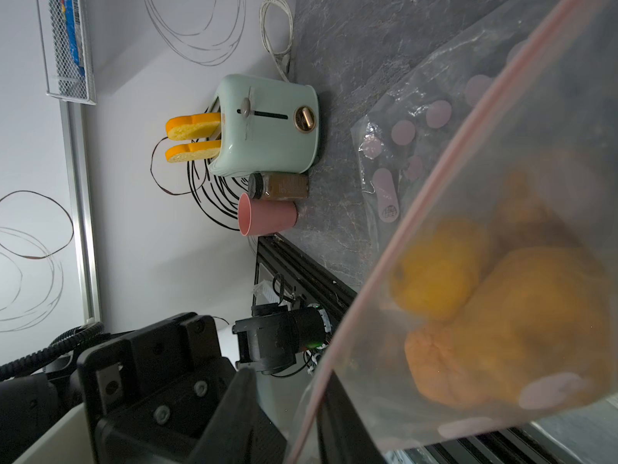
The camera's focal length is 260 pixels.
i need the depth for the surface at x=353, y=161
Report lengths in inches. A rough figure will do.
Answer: Roughly 15 inches.
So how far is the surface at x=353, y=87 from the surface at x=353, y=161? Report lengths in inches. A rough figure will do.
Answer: Roughly 4 inches.
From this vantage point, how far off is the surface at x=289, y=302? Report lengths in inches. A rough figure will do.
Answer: Roughly 22 inches.
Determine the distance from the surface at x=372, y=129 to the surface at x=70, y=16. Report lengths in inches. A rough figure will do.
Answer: Roughly 18 inches.
